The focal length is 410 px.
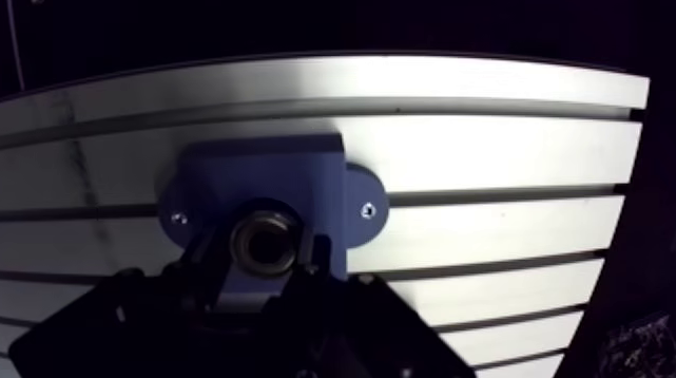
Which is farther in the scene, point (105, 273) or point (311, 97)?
point (105, 273)

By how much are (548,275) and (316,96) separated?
0.623 feet

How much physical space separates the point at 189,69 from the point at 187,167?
0.153 feet

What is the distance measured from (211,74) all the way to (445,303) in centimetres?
19.1

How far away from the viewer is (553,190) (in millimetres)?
218

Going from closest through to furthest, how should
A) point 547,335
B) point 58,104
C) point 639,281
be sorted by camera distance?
1. point 58,104
2. point 547,335
3. point 639,281

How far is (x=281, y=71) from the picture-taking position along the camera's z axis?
0.583ft

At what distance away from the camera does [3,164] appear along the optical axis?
18.5 centimetres

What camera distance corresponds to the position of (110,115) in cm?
18.0

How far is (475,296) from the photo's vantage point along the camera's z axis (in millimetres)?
244

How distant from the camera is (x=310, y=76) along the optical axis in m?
0.180

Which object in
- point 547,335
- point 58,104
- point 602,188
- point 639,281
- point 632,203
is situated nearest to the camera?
point 58,104

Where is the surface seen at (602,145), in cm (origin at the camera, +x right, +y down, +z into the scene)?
(15.6, -2.7, 20.1)

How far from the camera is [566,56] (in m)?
0.183

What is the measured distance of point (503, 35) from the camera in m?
0.178

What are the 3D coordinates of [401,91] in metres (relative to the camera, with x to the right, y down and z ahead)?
(0.030, -0.046, 0.185)

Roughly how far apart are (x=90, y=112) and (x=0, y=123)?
0.070 metres

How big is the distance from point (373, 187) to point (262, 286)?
7.4cm

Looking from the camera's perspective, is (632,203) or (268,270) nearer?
(268,270)

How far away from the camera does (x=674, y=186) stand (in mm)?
1348

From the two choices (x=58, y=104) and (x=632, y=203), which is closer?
(x=58, y=104)

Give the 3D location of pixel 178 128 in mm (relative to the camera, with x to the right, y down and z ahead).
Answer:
(-78, -30, 187)

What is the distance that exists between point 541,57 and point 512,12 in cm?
2.9
